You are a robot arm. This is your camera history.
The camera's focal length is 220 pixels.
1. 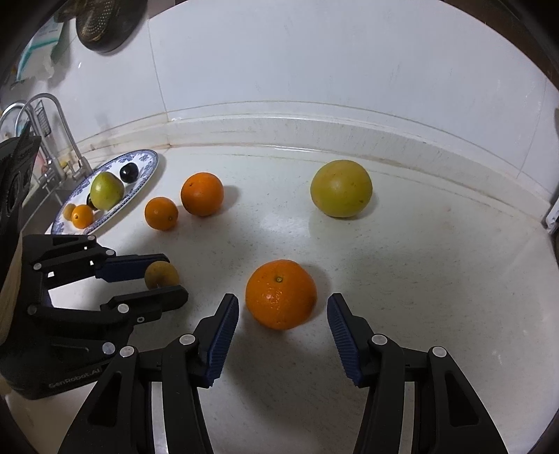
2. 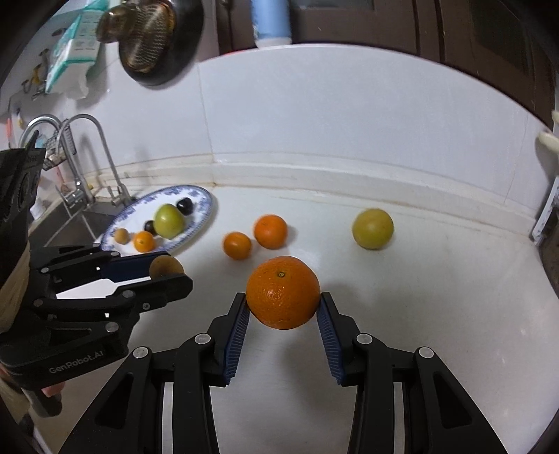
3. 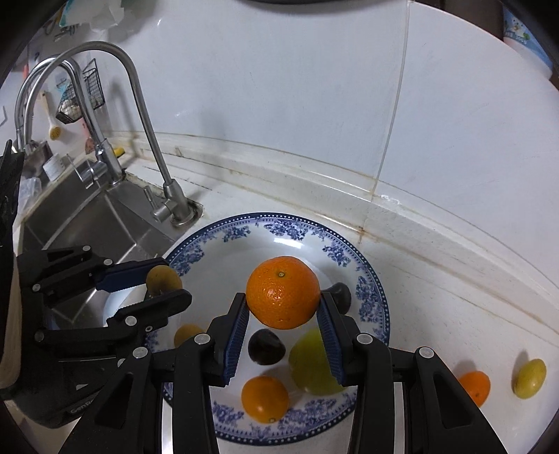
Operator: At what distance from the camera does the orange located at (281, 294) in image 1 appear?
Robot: 0.107 m
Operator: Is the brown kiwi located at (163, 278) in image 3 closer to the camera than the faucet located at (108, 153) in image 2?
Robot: yes
